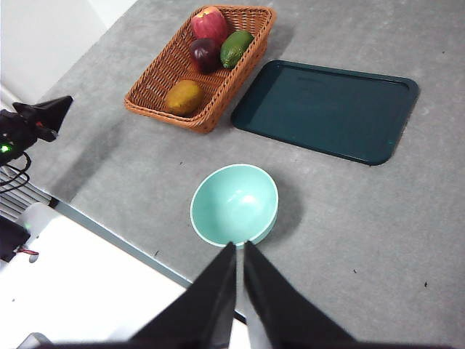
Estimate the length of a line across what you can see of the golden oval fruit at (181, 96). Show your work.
Physical span ≈ 5.6 cm
Edges: (172, 87), (194, 109)
Span in the image = sqrt((194 - 172)^2 + (109 - 87)^2) = 31 px
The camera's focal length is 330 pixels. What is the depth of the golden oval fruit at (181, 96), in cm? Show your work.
Depth = focal length * physical span / span in the image = 330 * 5.6 / 31 = 59.6 cm
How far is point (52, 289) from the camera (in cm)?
49.8
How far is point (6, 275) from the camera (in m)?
0.54
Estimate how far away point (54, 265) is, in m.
0.52
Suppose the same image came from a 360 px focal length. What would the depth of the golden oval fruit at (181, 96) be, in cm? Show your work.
Depth = focal length * physical span / span in the image = 360 * 5.6 / 31 = 65.0 cm
